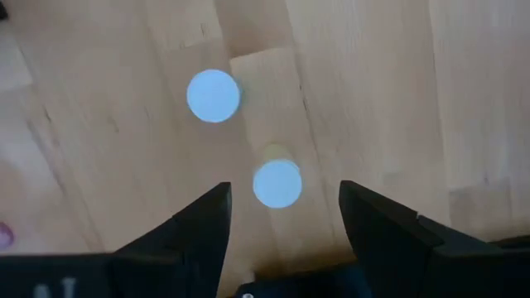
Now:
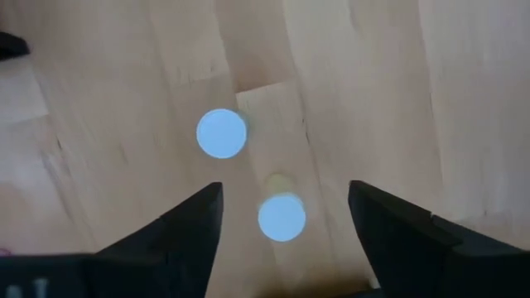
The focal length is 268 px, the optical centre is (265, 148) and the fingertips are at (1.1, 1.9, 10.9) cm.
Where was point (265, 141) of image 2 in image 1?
[260, 108]
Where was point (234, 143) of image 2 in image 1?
[227, 108]
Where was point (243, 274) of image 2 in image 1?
[240, 243]
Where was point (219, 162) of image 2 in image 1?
[212, 127]
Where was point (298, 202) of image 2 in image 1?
[294, 167]
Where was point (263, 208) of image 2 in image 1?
[258, 174]
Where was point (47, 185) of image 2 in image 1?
[39, 158]
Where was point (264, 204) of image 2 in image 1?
[259, 170]
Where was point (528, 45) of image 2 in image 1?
out of view
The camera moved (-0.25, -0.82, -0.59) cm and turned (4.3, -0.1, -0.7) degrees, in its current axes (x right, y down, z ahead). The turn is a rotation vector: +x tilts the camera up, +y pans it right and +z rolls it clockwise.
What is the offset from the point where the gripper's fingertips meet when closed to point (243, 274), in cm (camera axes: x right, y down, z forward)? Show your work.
Match in image 1: (240, 243)
Lens distortion: small
Corrected for the turn = (240, 243) rotated by (-4.3, 0.1, 0.7) degrees = (238, 266)
Parallax in y = 266 - 274 = -8 px, too small to triangulate
Depth ~ 22.1 cm
Right of the camera = (x - centre x) * depth / focal length = (243 - 265) * 22.1 / 268 = -1.8 cm
Down from the camera = (y - centre y) * depth / focal length = (274 - 148) * 22.1 / 268 = 10.4 cm
From the fingertips = (right, down, depth) - fingertips = (-1.8, 10.4, 22.1) - (1.1, 1.9, 10.9) = (-2.9, 8.5, 11.2) cm
Would closing now pinch that exact spot? no
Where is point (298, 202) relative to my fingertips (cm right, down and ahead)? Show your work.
Match in image 1: (294, 167)
Lens distortion: small
Corrected for the turn = (294, 167) rotated by (-4.3, 0.1, 0.7) degrees = (294, 188)
Parallax in y = 188 - 202 = -14 px
Pixels from centre = 188 - 148 = 40 px
Depth = (focal length * move down - pixels from centre * move ahead) / parallax = (268 * (-0.82) - 40 * (-0.59)) / (-14) = (-219.76 - (-23.6)) / (-14) = -196.16 / (-14) = 14.0 cm
Right of the camera = (x - centre x) * depth / focal length = (298 - 265) * 14.0 / 268 = 1.7 cm
Down from the camera = (y - centre y) * depth / focal length = (202 - 148) * 14.0 / 268 = 2.8 cm
From the fingertips = (right, down, depth) - fingertips = (1.7, 2.8, 14.0) - (1.1, 1.9, 10.9) = (0.6, 0.9, 3.1) cm
Would closing now pinch that exact spot? no
